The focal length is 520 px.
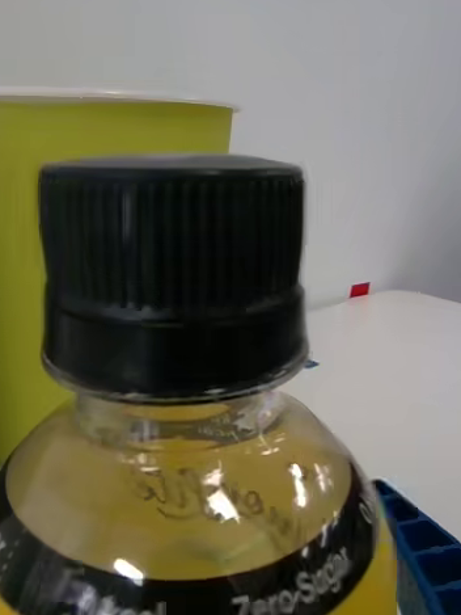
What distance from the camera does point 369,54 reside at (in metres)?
0.636

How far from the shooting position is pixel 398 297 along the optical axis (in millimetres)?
757

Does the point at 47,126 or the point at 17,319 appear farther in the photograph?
the point at 17,319

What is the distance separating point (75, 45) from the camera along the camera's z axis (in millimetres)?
422

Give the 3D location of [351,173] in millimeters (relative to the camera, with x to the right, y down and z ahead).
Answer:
(154, -168, 671)

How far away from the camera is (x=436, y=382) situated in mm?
483

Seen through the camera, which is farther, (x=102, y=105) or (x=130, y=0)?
(x=130, y=0)

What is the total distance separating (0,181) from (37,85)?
7.80 inches

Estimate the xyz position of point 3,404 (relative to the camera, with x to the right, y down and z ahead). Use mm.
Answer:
(-141, 60, 314)

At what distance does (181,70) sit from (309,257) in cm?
27.9

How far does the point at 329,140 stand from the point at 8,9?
14.64 inches

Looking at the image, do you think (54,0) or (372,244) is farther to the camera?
(372,244)

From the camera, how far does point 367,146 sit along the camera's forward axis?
67.6 centimetres

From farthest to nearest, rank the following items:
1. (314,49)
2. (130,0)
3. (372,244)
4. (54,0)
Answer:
(372,244) → (314,49) → (130,0) → (54,0)

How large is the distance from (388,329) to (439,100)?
34.4 cm

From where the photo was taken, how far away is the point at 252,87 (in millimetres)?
544

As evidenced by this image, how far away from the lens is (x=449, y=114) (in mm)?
756

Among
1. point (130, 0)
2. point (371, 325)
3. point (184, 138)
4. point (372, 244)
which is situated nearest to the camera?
point (184, 138)

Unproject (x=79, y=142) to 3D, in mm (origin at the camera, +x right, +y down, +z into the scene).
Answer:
(-70, -76, 243)

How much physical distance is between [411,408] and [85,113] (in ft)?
1.116

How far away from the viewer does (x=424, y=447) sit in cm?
37.4

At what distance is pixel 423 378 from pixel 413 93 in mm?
409

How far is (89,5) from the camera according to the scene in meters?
0.423
